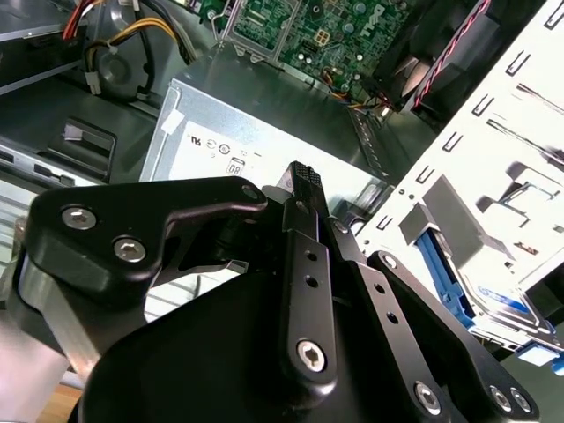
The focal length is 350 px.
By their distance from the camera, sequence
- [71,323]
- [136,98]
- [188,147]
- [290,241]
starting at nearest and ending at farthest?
[71,323] → [290,241] → [188,147] → [136,98]

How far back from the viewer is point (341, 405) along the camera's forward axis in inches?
2.59

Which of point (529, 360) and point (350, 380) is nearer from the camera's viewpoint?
point (350, 380)

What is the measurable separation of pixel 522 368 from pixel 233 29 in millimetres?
2184

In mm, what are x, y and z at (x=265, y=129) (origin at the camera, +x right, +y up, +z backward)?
(-9, 46, -199)

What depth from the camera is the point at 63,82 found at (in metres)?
0.32

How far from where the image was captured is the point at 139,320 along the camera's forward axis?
0.07 metres

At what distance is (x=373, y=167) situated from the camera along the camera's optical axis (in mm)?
224

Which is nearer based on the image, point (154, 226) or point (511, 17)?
point (154, 226)

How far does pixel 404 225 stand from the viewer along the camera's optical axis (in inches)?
15.89

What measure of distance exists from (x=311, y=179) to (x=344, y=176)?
6.3 centimetres

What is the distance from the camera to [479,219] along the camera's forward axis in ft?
1.32

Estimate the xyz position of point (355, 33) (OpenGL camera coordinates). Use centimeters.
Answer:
(6.3, 15.0, -29.3)

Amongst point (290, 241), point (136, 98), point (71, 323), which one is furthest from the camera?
point (136, 98)

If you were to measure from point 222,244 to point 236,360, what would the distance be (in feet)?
0.15

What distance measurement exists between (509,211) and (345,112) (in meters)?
0.24

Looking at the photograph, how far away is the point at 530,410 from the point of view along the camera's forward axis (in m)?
0.08

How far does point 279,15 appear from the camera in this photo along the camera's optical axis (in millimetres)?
285

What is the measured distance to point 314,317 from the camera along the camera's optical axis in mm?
73

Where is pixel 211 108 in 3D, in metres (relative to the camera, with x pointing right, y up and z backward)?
(-0.039, 0.056, -0.193)

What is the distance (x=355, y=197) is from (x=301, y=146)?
0.05 meters
